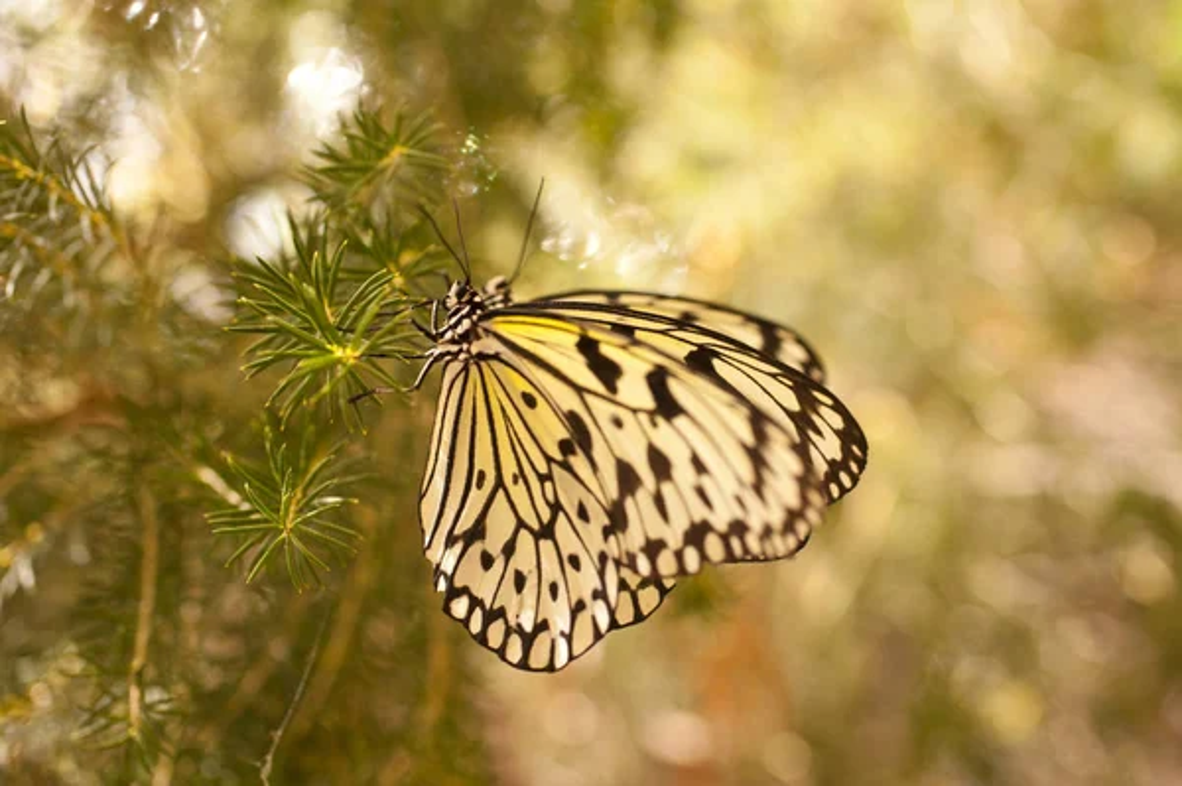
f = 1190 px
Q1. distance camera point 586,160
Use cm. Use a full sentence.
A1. Measured from the camera, point 586,160 is 26.0cm away.

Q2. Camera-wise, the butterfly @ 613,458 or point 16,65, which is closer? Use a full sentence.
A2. Comparing the butterfly @ 613,458 with point 16,65, the nearer to the camera is the butterfly @ 613,458.

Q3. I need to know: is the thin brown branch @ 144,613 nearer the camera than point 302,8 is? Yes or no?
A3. yes

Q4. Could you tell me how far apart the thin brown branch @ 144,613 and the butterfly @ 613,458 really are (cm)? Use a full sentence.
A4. As the crow flies, the thin brown branch @ 144,613 to the butterfly @ 613,458 is 7.8cm.

